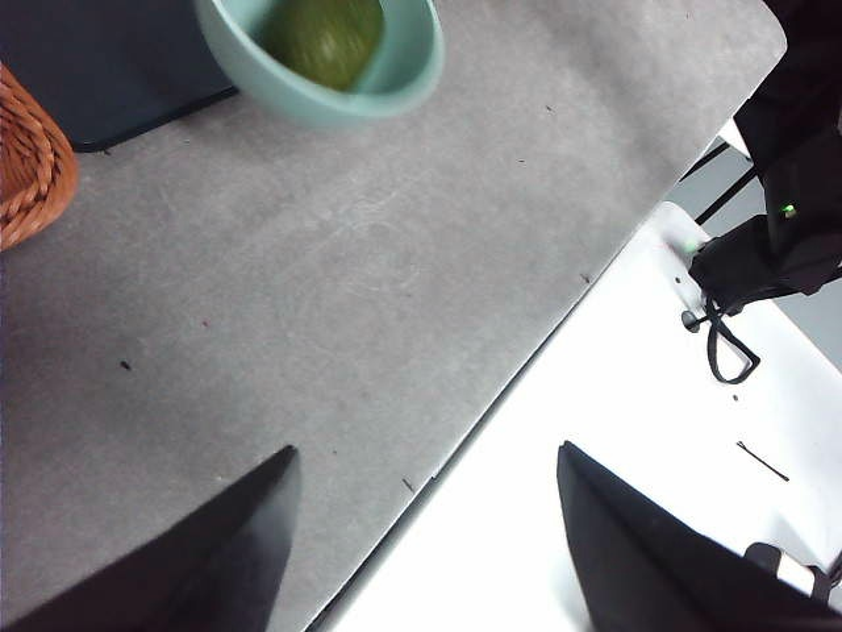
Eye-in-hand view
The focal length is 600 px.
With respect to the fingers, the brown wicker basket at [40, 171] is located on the left.
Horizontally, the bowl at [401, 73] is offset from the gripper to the left.
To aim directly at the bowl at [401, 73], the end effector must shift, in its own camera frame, up.
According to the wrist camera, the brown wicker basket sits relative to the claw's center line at 40 mm up.
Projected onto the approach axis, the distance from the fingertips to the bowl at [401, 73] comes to 282 mm.
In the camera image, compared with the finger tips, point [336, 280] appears higher.
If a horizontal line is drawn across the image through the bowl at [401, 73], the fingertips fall below it.
